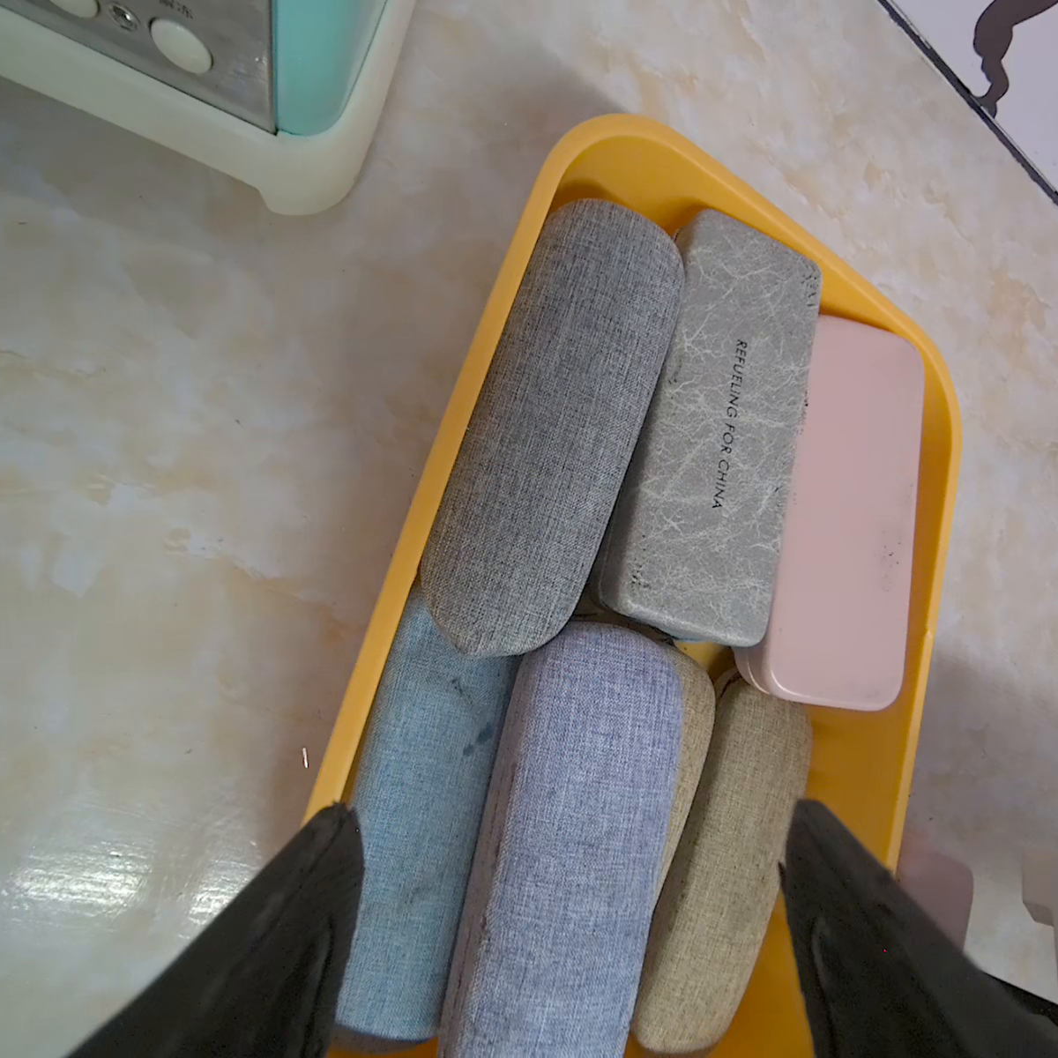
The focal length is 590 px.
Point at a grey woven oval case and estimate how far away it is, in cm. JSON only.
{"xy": [577, 361], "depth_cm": 20.1}
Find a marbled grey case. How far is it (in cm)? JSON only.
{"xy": [689, 553], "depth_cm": 22.1}
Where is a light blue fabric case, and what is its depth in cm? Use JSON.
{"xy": [430, 740], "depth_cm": 21.1}
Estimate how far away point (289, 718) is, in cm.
22.3
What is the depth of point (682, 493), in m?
0.222
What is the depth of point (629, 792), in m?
0.194
